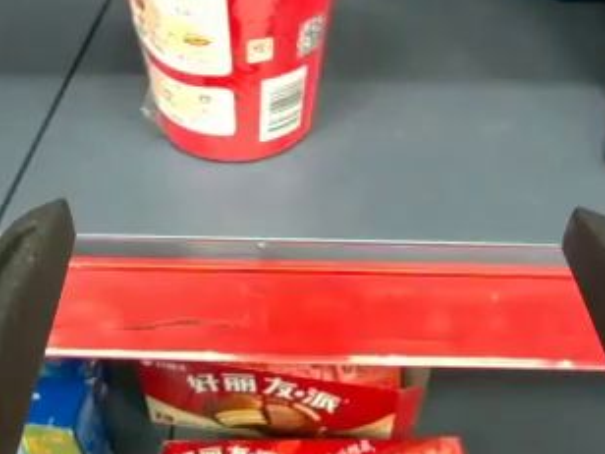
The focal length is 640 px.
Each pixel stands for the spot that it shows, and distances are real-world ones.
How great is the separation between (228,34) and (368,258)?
95 millimetres

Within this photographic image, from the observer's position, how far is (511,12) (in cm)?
39.9

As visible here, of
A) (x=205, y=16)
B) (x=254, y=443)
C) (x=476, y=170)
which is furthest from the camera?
(x=254, y=443)

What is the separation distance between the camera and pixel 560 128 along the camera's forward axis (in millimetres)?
300

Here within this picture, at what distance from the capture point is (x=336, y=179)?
26.9 cm

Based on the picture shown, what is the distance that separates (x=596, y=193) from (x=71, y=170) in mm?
216

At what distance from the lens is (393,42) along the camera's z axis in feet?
1.20

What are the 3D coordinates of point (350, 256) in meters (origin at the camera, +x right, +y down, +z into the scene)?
(0.018, 0.011, 0.243)

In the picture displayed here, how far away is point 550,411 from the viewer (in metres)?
0.63

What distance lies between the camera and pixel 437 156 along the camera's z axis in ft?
0.93

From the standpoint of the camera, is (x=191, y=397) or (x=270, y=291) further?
(x=191, y=397)

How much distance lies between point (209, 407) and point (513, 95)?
373 mm

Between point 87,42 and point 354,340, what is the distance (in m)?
0.23

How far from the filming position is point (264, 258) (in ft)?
0.80

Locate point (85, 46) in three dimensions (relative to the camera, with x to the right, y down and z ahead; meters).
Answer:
(-0.119, -0.099, 0.351)

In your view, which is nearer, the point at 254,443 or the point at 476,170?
the point at 476,170

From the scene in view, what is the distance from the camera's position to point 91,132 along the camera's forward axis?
29.1cm

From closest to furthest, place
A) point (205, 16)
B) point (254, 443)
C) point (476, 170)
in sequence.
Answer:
1. point (205, 16)
2. point (476, 170)
3. point (254, 443)

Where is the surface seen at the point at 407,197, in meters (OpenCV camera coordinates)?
(0.042, -0.012, 0.260)

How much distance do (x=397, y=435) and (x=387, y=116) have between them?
1.184 ft

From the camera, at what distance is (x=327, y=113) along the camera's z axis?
1.008ft

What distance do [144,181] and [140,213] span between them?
0.02 metres

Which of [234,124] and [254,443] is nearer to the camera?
[234,124]
